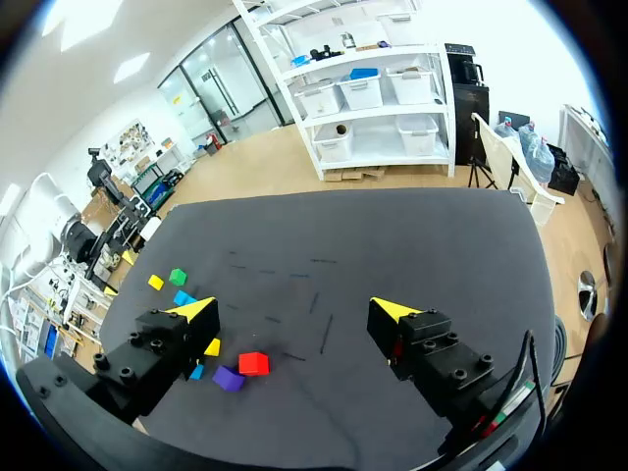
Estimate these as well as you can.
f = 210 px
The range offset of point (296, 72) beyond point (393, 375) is 93.0 cm.
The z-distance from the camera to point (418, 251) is 28.3 cm.
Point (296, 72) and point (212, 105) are 350.1 cm apart.
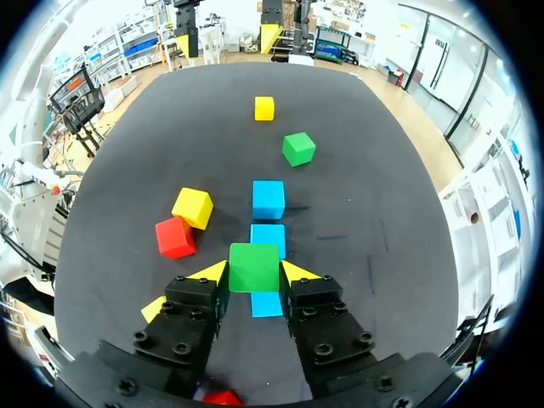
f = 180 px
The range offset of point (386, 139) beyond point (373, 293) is 12.5 cm.
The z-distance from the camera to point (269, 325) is 13.8 cm.
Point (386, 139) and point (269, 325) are 35.9 cm apart.
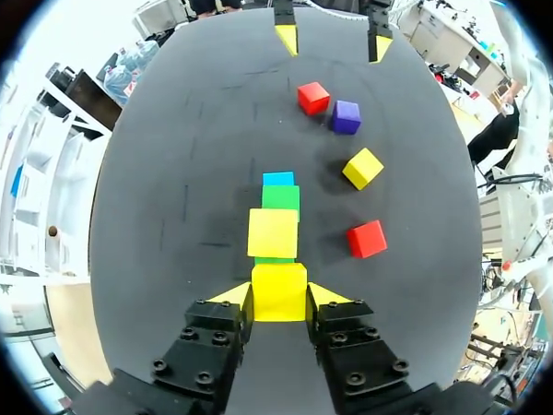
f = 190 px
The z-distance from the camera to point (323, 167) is 22.1 cm.
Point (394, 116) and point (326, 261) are 23.7 cm apart.
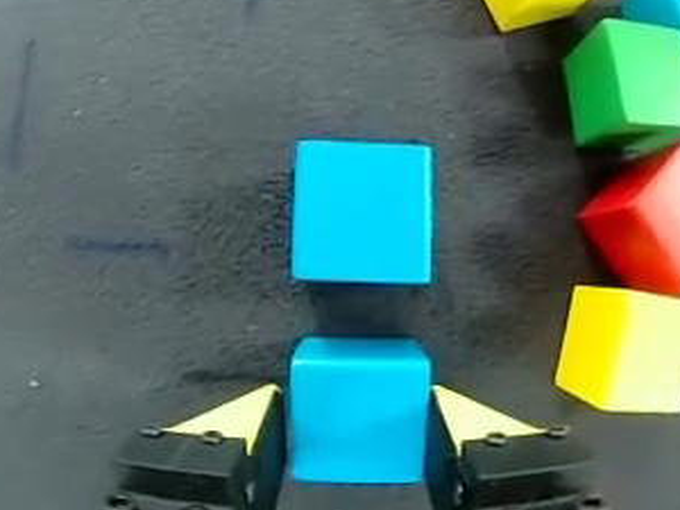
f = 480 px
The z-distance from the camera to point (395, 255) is 10.2 cm.
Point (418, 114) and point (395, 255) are 5.1 cm apart.
